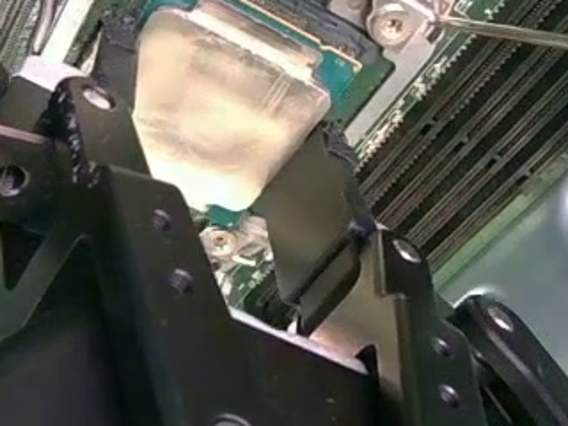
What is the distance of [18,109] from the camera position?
0.340ft

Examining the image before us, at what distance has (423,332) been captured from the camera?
10.0 centimetres

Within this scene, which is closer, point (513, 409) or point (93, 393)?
point (93, 393)

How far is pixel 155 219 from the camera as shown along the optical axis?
0.086 metres

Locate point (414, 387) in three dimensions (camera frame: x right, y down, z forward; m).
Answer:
(0.015, 0.021, 0.088)

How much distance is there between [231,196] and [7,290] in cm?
6.9

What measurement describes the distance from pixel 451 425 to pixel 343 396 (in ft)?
0.041

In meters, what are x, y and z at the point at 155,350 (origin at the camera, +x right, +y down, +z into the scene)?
(-0.012, 0.013, 0.068)

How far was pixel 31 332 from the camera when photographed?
0.233 feet

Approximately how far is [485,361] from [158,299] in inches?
2.40

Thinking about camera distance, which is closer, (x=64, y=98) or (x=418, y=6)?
(x=64, y=98)

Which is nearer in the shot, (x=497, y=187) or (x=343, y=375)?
(x=343, y=375)

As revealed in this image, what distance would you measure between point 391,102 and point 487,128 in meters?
0.025

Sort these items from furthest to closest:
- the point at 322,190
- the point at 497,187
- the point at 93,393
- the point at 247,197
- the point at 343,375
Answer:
the point at 497,187 > the point at 247,197 > the point at 322,190 > the point at 343,375 > the point at 93,393

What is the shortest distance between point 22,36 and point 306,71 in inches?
2.41

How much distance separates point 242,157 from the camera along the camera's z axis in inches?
6.06

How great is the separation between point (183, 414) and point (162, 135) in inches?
3.64

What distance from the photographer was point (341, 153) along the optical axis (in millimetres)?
148

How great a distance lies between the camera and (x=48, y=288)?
9.2 centimetres

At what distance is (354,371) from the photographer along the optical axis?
9.5 cm

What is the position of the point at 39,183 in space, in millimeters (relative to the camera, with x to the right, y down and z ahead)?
(-36, -4, 101)

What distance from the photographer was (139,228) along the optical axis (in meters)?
0.082

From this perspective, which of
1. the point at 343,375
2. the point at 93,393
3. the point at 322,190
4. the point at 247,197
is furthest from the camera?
the point at 247,197
